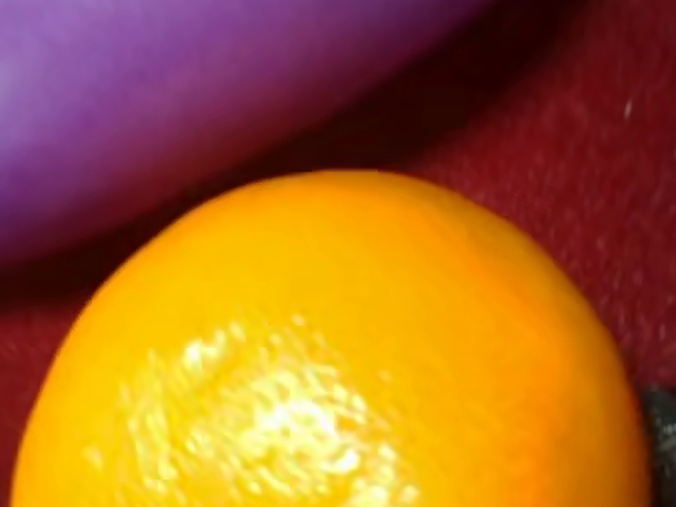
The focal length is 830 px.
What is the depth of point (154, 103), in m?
0.103
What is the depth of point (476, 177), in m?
0.137
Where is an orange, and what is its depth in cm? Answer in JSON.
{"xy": [342, 371], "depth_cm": 7.5}
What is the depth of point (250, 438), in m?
0.074
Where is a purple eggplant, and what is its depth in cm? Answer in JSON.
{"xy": [62, 65], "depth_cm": 10.0}
